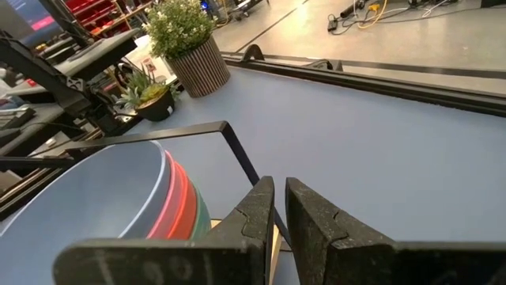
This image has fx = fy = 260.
Query: teleop check: sideways distance from claw to the green bowl at (x=202, y=220) in cm? Return JSON. Use signs: + is left.
Result: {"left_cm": 5.5}
Query: Along the gripper frame's vertical axis, how far is the red bowl at (x=179, y=233) from where the gripper points in cm? Return JSON. Count down as positive.
Result: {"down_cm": 6.8}
Query: Sideways, where's the red bowl at (x=179, y=233) compared to the fingertips in cm? Return JSON. Use signs: + is left.
Result: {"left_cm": 6.5}
Query: What's the image-vertical offset of the green bowl at (x=202, y=220) from the gripper's line in the wrist camera in cm? Return JSON. Positive means down.
Result: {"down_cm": 7.9}
Query: What is the forward (approach-axis) distance from the jaw tips to the red bowl at (x=179, y=233) in cm? Return JSON.
Result: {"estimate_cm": 5.2}
